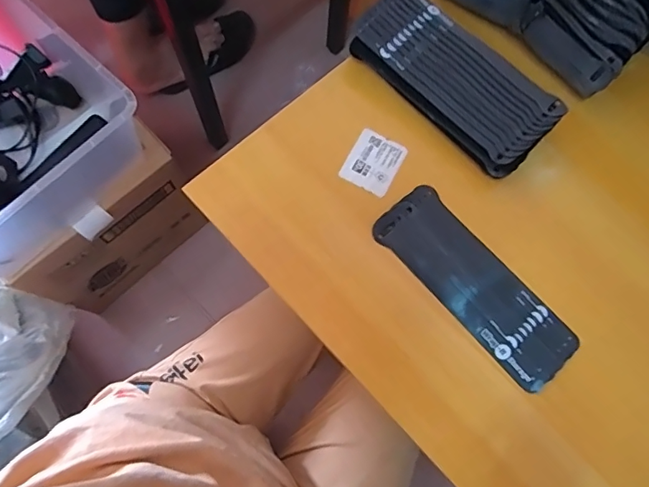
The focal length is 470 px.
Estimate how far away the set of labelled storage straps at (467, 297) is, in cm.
42.9
